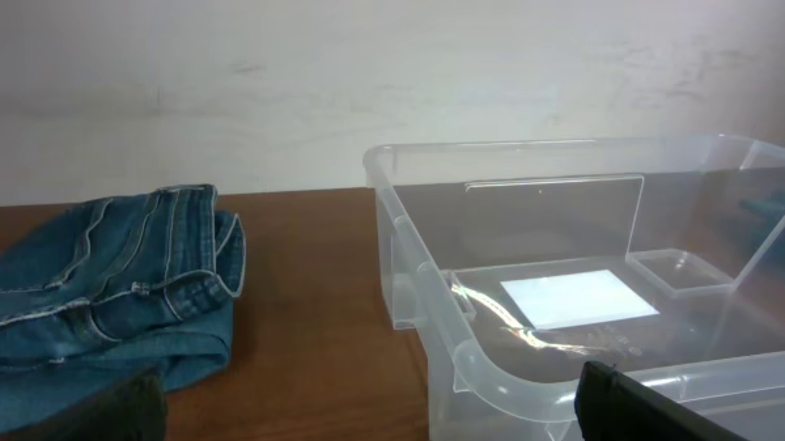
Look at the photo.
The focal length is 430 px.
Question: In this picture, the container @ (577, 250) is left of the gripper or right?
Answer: To reach the container @ (577, 250), the hand has to go right.

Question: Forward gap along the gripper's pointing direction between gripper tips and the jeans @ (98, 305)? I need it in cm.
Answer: Depth-wise, along the approach, the jeans @ (98, 305) lies in front of the fingers by 16 cm.

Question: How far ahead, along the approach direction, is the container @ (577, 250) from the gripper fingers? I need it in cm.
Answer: The forward distance from the fingertips along the gripper's pointing direction to the container @ (577, 250) is 33 cm.

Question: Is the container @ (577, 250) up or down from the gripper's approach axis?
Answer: In the end effector's frame, the vertical direction toward the container @ (577, 250) is down.

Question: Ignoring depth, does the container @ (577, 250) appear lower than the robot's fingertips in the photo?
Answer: No.

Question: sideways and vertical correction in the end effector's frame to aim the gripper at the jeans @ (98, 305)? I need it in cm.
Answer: The in-plane displacement from the gripper axis to the jeans @ (98, 305) amounts to 19 cm left and 10 cm down.

